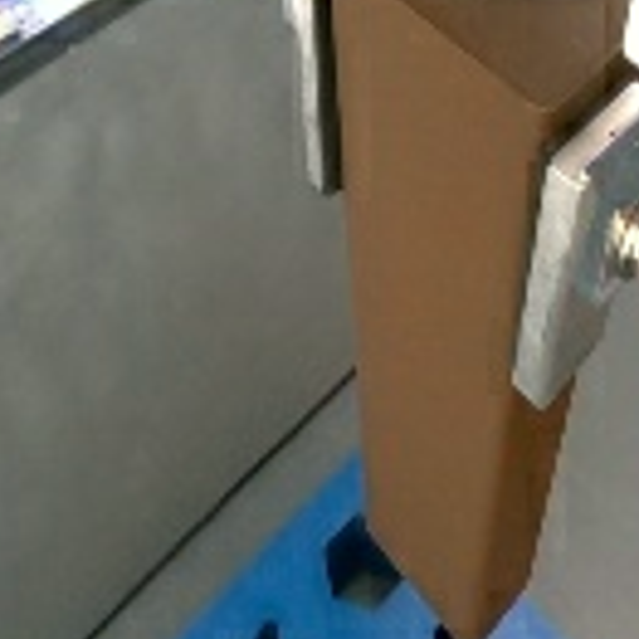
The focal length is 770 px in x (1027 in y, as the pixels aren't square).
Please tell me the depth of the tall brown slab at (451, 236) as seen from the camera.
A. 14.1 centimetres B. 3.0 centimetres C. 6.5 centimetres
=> A.
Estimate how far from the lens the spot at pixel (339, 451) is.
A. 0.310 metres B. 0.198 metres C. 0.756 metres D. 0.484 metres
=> D.
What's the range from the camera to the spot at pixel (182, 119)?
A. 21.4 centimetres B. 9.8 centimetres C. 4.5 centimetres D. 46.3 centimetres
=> D.
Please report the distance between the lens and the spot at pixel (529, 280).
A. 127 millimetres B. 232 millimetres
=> A.
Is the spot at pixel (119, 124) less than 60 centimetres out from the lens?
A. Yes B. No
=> A.
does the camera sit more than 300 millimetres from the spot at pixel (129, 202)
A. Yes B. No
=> A.
